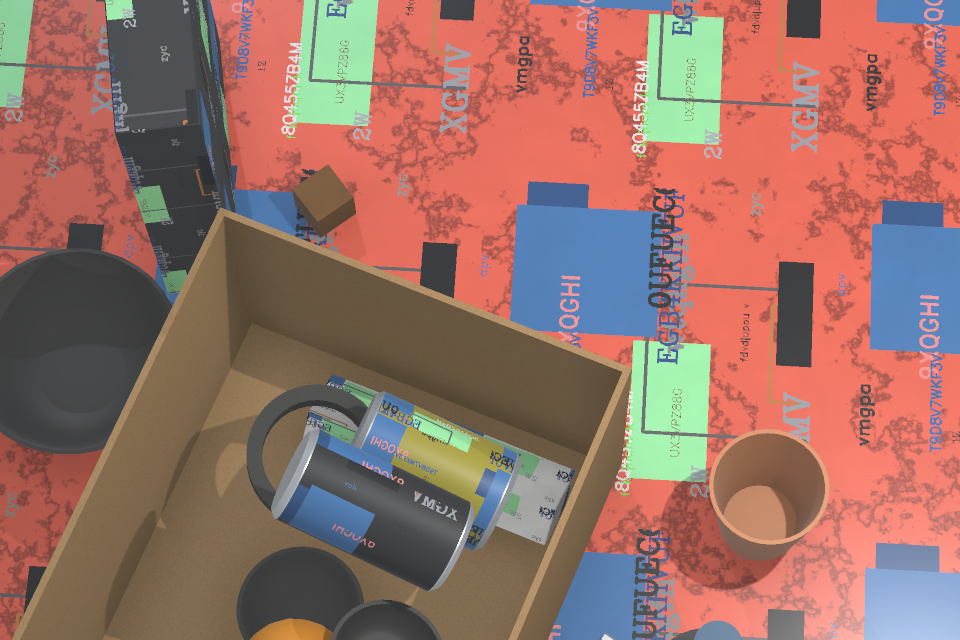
### What's the spatial distance between the box at pixel x=171, y=122 and the can at pixel x=373, y=510? Answer in m.
Just about 0.29 meters.

### What is the depth value of the bowl at pixel x=73, y=346? Answer in m.
Approximately 2.18 meters.

### How far does the box at pixel x=171, y=122 lie from the point of view of this shot? Answer in m.
1.92 meters, roughly.

### Point x=668, y=389 — depth? Answer in m.
Roughly 2.17 meters.

### What's the distance from my viewpoint to point x=175, y=465? Answer in m.
Roughly 2.13 meters.

### Where along the depth axis is the can at pixel x=373, y=510, counting from the camera? Answer in m.
The can at pixel x=373, y=510 sits about 1.92 meters away.

### How far apart, point to point, are the cup at pixel x=767, y=492 and the bowl at pixel x=73, y=346? Answer in m.
I get 0.52 meters.

